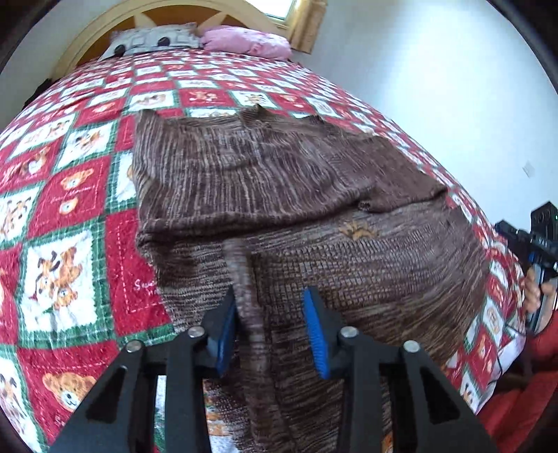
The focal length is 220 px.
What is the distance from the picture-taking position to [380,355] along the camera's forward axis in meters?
0.063

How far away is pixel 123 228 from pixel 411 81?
2.048 m

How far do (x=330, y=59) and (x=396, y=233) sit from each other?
2303 millimetres

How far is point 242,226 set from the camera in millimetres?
143

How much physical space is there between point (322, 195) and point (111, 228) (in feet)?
0.615

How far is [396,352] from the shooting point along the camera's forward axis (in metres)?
0.063

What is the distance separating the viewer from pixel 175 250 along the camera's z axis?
0.122 meters

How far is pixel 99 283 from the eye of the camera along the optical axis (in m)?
0.099

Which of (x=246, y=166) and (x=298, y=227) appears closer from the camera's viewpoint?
(x=298, y=227)

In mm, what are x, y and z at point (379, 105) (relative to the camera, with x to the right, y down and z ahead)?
(964, -1185, 1469)

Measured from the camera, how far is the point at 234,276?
12.1cm

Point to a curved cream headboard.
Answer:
(91, 38)

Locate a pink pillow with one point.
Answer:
(248, 43)

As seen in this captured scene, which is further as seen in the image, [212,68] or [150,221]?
[212,68]

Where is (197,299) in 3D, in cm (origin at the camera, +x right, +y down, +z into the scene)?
(-4.2, 3.5, 11.1)

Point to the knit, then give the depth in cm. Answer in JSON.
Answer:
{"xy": [243, 289], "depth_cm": 11.4}

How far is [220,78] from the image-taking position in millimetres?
409

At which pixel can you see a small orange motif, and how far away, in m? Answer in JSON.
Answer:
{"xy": [357, 232], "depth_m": 0.182}

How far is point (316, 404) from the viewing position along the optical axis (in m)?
0.088

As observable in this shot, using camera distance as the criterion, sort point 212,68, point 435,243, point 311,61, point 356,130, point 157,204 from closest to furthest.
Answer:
point 157,204, point 435,243, point 356,130, point 212,68, point 311,61

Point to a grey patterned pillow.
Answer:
(153, 40)

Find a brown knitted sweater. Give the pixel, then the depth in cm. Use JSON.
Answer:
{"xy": [314, 194], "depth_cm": 19.9}

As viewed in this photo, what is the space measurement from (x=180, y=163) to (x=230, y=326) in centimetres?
13.9
